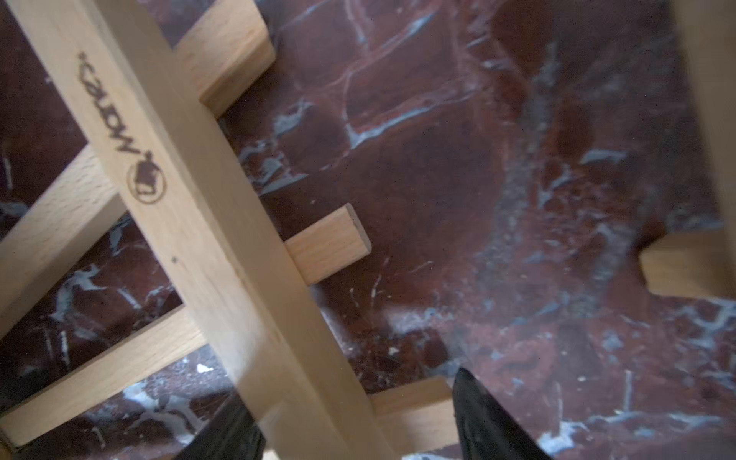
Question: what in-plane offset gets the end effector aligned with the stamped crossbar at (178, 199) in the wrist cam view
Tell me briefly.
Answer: The move is 4.7 centimeters left and 6.5 centimeters up.

